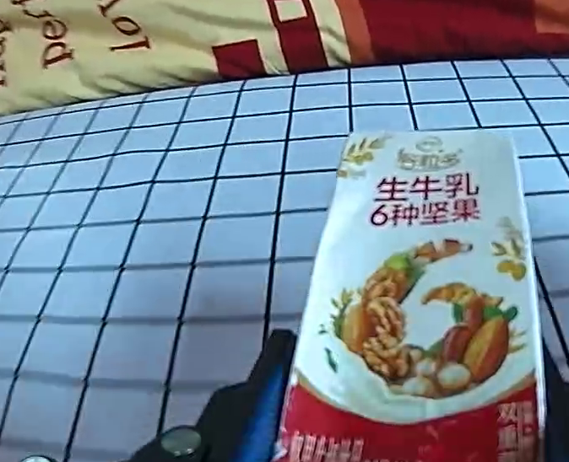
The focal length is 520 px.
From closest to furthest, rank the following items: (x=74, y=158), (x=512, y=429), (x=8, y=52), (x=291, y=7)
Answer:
(x=512, y=429), (x=74, y=158), (x=291, y=7), (x=8, y=52)

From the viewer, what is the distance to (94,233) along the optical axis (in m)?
0.32

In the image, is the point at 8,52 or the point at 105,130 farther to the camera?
the point at 8,52

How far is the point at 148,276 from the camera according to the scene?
0.934 ft

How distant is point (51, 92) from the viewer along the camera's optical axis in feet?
1.57

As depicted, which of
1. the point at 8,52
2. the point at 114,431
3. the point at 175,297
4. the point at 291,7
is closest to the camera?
the point at 114,431

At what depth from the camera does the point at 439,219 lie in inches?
4.68

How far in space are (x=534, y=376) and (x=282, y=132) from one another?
0.30 meters

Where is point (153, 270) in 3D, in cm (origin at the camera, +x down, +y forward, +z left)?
(2.2, 28.7, 7.5)

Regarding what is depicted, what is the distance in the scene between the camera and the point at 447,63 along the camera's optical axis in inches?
16.43

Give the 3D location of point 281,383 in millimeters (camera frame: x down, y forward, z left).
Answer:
(31, 102, 1)

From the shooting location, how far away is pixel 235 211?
31.3cm

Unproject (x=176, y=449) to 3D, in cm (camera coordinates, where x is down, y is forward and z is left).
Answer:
(3.7, 8.1, 2.0)

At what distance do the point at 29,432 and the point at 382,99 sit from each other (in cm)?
32.9

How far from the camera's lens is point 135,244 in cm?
30.5

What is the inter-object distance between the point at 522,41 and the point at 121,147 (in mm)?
359

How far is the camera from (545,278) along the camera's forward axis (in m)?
0.23

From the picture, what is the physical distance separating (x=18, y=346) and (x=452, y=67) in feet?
1.27

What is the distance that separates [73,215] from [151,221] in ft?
0.22

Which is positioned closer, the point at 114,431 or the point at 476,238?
the point at 476,238

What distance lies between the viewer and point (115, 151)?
38.8 centimetres

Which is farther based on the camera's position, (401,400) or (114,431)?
(114,431)

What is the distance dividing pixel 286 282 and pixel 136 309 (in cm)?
8.3
